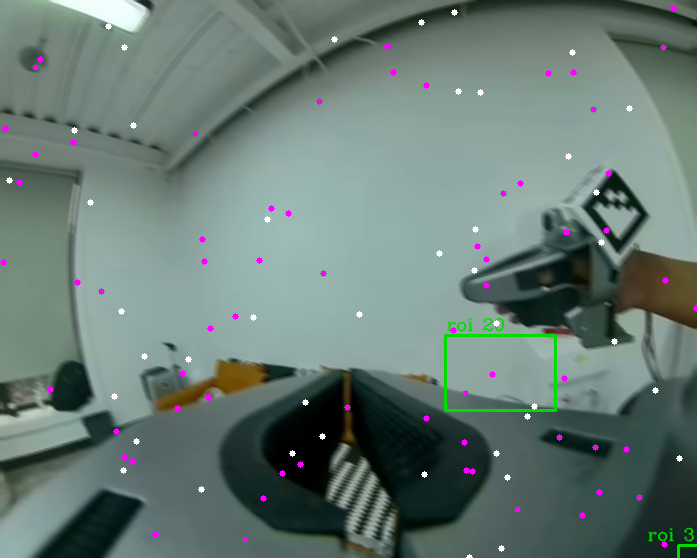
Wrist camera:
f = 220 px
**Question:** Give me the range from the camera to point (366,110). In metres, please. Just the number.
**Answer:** 1.30

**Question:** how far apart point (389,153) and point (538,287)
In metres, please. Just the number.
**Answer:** 1.37

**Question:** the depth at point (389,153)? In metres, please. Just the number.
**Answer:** 1.26

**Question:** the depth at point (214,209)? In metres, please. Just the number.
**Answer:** 2.02

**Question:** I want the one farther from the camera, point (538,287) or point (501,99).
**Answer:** point (501,99)

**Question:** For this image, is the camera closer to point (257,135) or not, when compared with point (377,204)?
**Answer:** no

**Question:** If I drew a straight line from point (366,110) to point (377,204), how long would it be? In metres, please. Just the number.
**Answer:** 0.73

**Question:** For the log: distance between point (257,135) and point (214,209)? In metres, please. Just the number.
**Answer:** 0.89

